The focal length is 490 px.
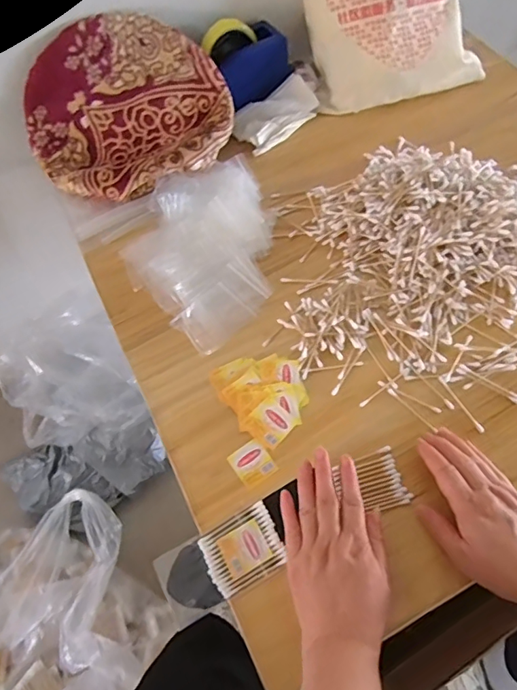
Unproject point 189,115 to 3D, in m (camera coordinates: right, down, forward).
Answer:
(-0.098, -0.329, 0.703)

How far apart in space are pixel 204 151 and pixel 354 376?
0.373m

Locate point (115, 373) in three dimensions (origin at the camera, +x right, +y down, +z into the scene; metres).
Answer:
(-0.232, 0.046, 0.796)

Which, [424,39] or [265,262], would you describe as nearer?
[265,262]

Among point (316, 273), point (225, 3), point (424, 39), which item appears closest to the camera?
point (316, 273)

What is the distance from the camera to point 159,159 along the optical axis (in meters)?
0.666

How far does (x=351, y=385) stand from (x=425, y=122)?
0.464 meters

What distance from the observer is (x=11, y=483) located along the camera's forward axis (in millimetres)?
1041

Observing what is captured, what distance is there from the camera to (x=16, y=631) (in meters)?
0.786

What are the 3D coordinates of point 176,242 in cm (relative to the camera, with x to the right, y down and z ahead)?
(-10.9, -13.6, 65.0)

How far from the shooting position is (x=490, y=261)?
1.933 feet

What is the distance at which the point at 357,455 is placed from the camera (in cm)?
53.1

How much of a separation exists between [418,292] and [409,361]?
0.313ft

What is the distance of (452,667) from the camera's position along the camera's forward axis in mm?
570

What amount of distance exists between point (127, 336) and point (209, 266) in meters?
0.135

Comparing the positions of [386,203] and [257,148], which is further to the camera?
[257,148]

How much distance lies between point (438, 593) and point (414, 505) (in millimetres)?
77

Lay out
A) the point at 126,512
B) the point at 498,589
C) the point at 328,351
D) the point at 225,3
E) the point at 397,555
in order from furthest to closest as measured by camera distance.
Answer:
the point at 126,512, the point at 225,3, the point at 328,351, the point at 397,555, the point at 498,589

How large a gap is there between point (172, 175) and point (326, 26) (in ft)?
1.079

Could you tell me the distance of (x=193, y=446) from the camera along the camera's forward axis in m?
0.536

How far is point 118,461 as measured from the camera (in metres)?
0.995

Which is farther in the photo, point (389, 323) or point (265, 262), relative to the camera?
point (265, 262)

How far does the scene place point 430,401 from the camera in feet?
1.787
